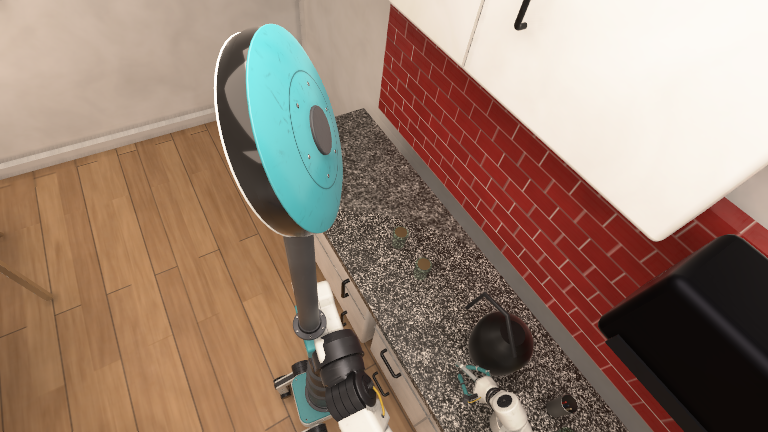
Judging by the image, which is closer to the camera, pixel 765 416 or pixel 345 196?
pixel 765 416

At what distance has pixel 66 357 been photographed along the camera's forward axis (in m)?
2.15

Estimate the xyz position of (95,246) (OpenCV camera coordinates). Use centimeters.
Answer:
(-194.9, 20.6, 254.9)

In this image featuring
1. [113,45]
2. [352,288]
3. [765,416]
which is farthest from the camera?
[113,45]

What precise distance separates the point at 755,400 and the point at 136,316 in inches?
108.32

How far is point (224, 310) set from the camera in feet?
7.86

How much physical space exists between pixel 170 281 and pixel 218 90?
2513 mm

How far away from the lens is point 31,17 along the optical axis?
2248 millimetres

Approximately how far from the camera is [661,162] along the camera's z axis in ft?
2.63

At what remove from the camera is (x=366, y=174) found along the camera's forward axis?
1970mm

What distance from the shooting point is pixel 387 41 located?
1916 millimetres

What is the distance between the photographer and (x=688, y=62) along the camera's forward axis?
696 millimetres

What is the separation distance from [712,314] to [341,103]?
2761mm

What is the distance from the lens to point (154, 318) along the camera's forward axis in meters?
2.32

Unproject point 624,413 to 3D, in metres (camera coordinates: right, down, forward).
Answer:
(1.058, 0.868, 1.659)

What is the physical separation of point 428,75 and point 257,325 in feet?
5.83

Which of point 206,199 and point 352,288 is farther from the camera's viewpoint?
point 206,199

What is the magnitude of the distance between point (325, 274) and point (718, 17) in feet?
7.30

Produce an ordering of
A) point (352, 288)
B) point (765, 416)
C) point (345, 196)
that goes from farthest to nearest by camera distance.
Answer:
1. point (352, 288)
2. point (345, 196)
3. point (765, 416)

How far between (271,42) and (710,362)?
3.177 feet

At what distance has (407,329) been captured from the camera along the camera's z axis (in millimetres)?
1521

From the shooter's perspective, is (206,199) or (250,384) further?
(206,199)

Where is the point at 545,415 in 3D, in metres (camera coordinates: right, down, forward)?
(0.595, 0.736, 1.391)
